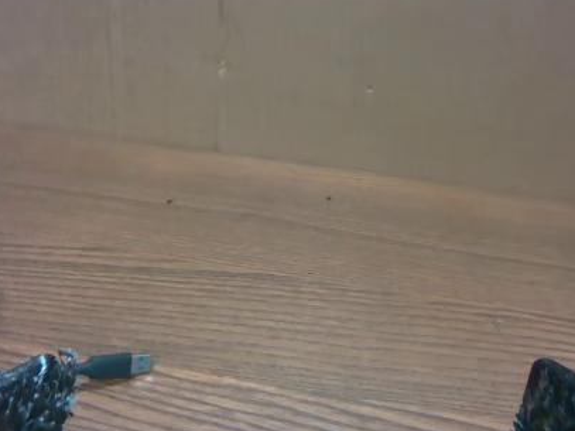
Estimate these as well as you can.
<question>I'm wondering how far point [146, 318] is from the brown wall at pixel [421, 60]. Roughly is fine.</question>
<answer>43 cm</answer>
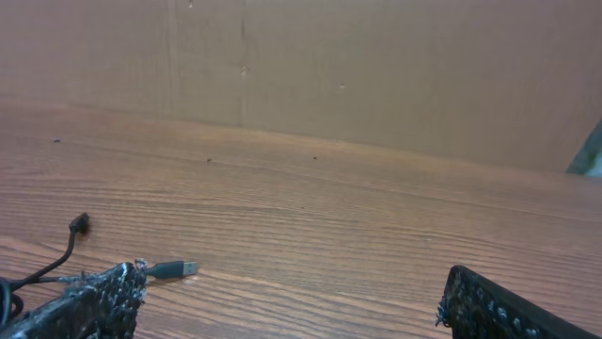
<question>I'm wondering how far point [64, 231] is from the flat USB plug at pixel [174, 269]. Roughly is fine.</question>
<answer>15 cm</answer>
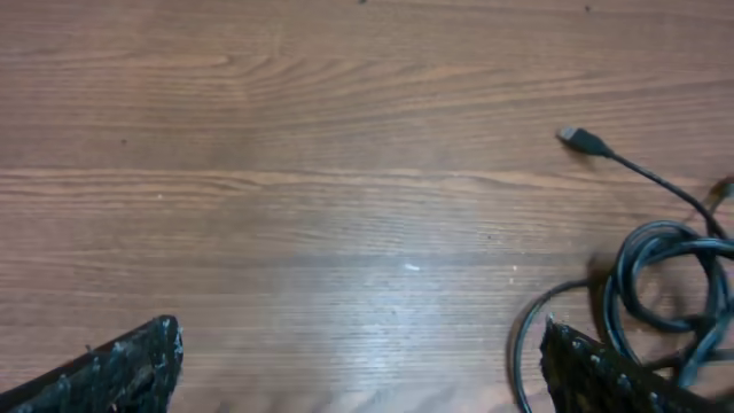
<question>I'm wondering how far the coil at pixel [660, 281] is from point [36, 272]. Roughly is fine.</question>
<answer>46 cm</answer>
